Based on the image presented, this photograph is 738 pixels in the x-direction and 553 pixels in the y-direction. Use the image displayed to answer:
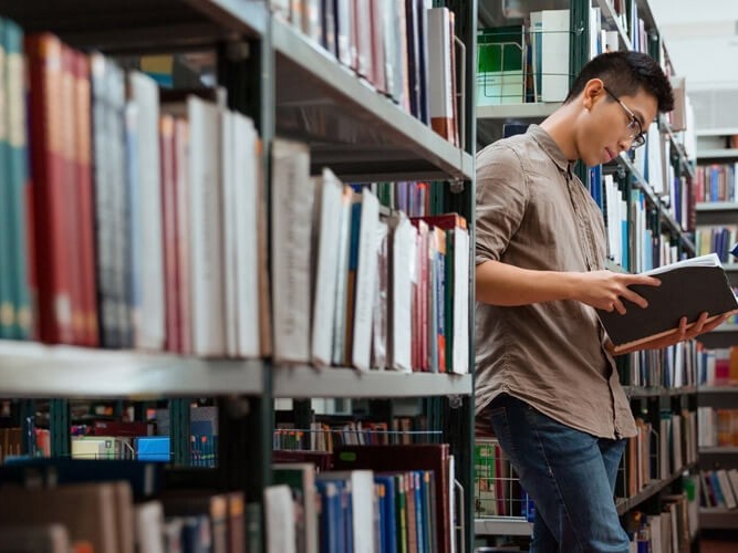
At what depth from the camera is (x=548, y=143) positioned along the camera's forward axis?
250 cm

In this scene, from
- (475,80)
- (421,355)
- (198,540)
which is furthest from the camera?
(475,80)

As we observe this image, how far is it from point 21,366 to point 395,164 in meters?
1.28

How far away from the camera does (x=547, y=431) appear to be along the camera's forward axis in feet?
7.48

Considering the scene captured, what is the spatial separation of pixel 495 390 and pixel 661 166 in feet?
9.58

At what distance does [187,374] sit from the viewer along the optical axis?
3.70ft

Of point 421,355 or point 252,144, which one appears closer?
point 252,144

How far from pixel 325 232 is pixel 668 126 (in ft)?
13.1

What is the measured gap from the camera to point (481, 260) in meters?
2.25

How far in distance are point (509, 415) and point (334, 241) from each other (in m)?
0.99

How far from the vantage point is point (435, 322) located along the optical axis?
1.91 meters

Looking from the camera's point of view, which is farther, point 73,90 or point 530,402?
point 530,402

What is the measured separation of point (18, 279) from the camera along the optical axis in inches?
35.2

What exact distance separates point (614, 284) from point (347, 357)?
33.9 inches

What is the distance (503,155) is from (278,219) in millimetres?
1150

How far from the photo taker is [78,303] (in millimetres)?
967

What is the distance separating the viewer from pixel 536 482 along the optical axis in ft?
7.56

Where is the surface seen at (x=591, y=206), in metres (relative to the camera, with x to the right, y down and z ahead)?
(0.47, -0.15, 2.64)

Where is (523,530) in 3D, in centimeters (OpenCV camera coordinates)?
(40, 66, 323)

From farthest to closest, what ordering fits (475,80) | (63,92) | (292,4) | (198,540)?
(475,80)
(292,4)
(198,540)
(63,92)

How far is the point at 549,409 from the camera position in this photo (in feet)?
7.46

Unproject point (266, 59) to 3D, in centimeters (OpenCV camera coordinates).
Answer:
(-11, -23, 131)

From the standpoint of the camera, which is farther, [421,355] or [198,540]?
[421,355]
